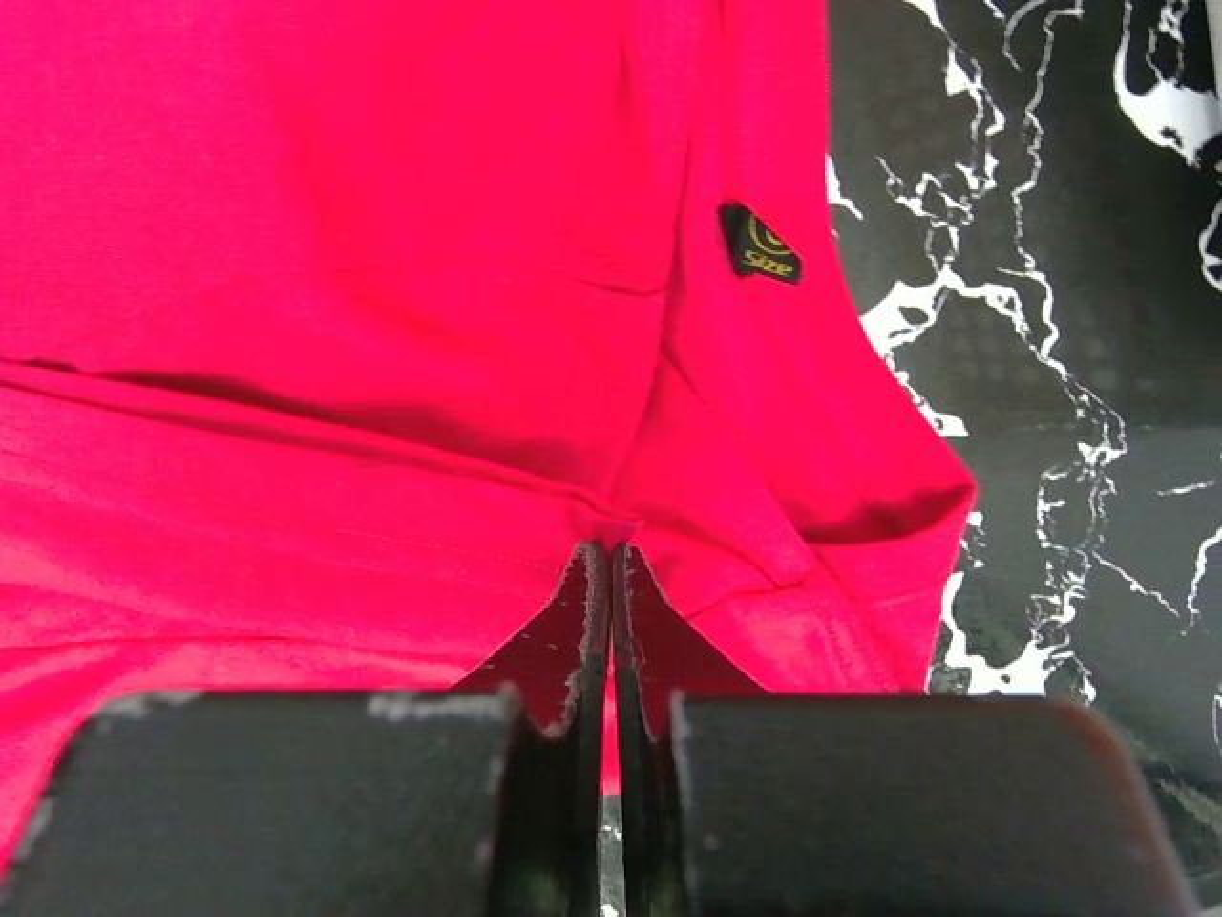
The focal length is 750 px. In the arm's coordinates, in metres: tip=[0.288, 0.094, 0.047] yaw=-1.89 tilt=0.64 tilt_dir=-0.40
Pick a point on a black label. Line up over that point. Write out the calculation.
Black label: at (757, 249)
Where the gripper would land: (605, 531)
Error right in the image ≈ 0.033 m
Error up in the image ≈ 0.062 m
Image right, in the arm's axes = (cos(yaw), sin(yaw)) = (cos(-1.89), sin(-1.89)) = (-0.314, -0.949)
Image up, in the arm's axes = (-sin(yaw), cos(yaw)) = (0.949, -0.314)
Move = error right × image right + error up × image up = 0.033 × (-0.314, -0.949) + 0.062 × (0.949, -0.314) = (0.048, -0.051) m
Goal = tip + move = (0.288, 0.094) + (0.048, -0.051) = (0.336, 0.043) m
Length of the move = √(0.048² + (-0.051)²) = 0.070 m
Lined up before the move (within 0.02 m)? 0.070 ≥ 0.02, so no
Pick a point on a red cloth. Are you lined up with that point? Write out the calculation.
Red cloth: at (379, 281)
Where the gripper would land: (605, 531)
Error right in the image ≈ -0.045 m
Error up in the image ≈ 0.055 m
Image right, in the arm's axes = (cos(yaw), sin(yaw)) = (cos(-1.89), sin(-1.89)) = (-0.314, -0.949)
Image up, in the arm's axes = (-sin(yaw), cos(yaw)) = (0.949, -0.314)
Move = error right × image right + error up × image up = -0.045 × (-0.314, -0.949) + 0.055 × (0.949, -0.314) = (0.066, 0.025) m
Goal = tip + move = (0.288, 0.094) + (0.066, 0.025) = (0.354, 0.119) m
Length of the move = √(0.066² + 0.025²) = 0.071 m
Lined up (within 0.02 m)? 0.071 ≥ 0.02, so no
